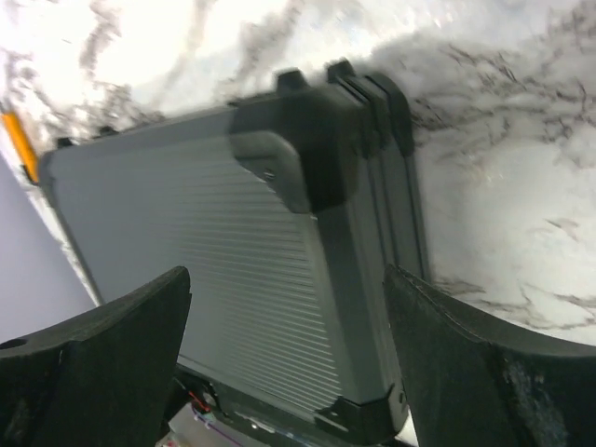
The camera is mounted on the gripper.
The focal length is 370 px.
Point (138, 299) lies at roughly 4.2 in from the camera.
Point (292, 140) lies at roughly 5.9 in from the camera.
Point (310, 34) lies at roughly 9.0 in from the camera.
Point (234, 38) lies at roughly 10.3 in from the camera.
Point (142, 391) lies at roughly 4.1 in from the camera.
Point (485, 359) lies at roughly 2.6 in from the camera.
